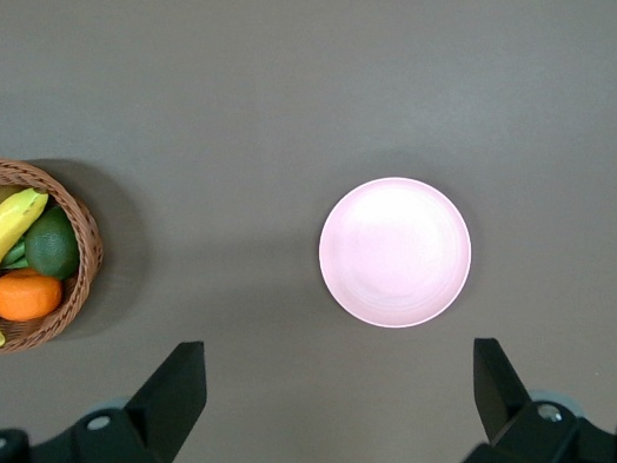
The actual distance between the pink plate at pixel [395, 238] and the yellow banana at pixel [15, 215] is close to 45.9 centimetres.
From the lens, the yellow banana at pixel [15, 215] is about 53.2 centimetres away.
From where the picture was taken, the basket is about 56.7 centimetres away.
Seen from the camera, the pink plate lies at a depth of 60.7 centimetres.
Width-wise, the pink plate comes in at 19.6 centimetres.
